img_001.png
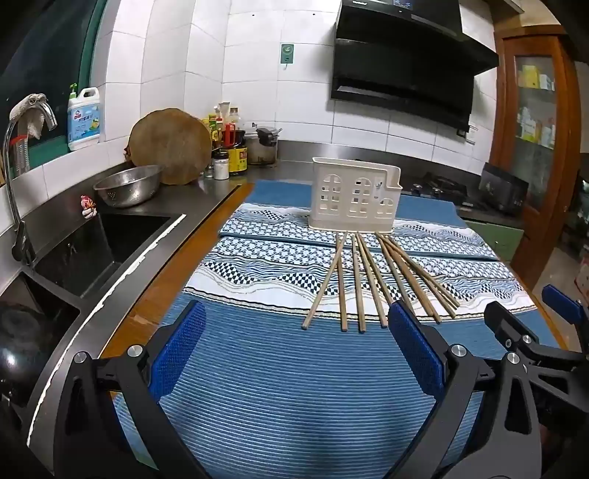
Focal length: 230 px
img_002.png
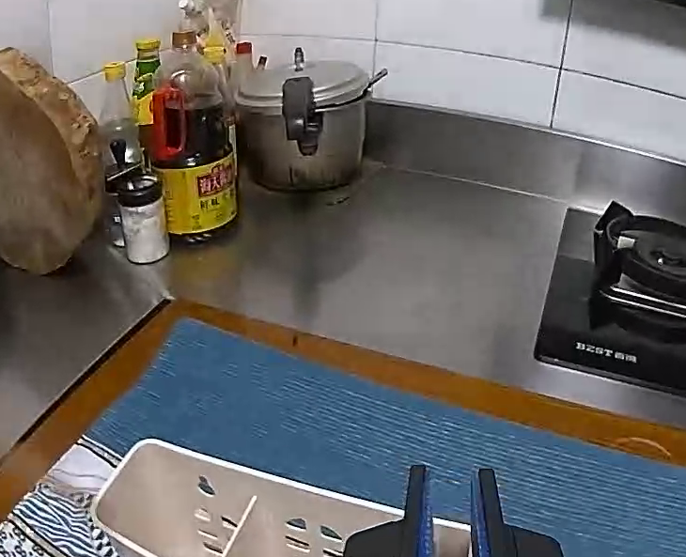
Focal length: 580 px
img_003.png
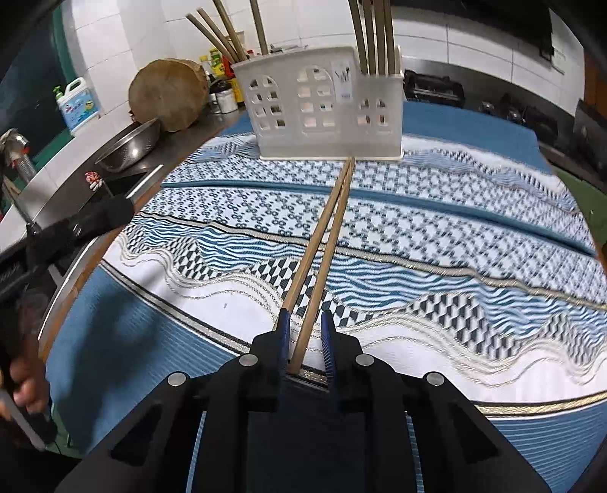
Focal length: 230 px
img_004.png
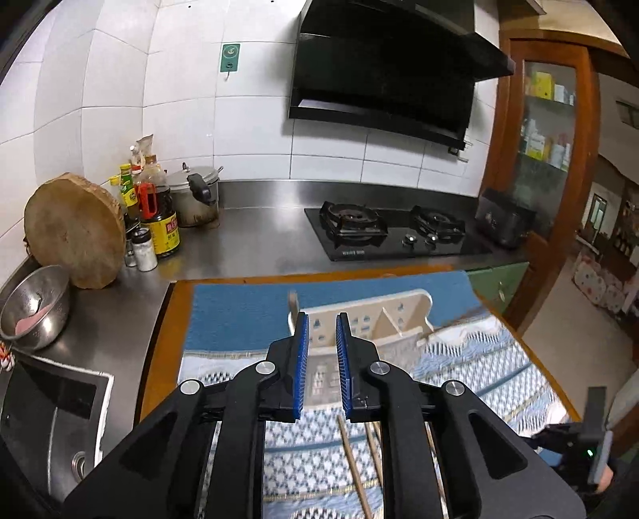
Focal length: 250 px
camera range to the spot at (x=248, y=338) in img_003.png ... 153 millimetres
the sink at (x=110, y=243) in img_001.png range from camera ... 582 millimetres
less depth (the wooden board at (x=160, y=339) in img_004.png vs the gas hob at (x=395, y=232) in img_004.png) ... the wooden board
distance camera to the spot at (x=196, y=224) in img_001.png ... 510 millimetres
